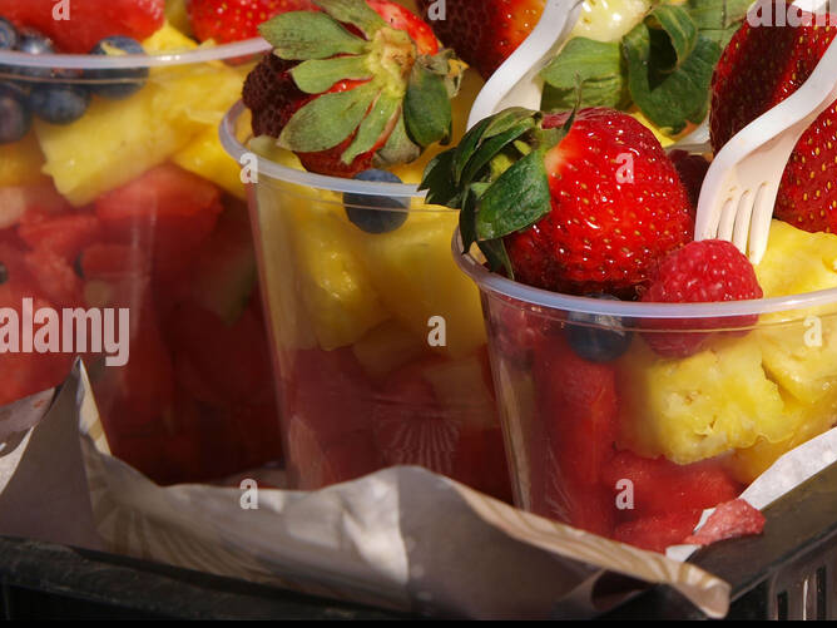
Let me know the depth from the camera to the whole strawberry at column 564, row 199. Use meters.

0.50 meters

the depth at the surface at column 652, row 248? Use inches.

20 inches

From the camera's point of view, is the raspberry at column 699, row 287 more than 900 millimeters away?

no

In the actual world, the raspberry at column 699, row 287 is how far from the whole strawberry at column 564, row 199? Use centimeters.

3 centimeters

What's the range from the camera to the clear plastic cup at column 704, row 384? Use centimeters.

50 centimeters

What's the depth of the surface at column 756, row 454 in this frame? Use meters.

0.51 meters

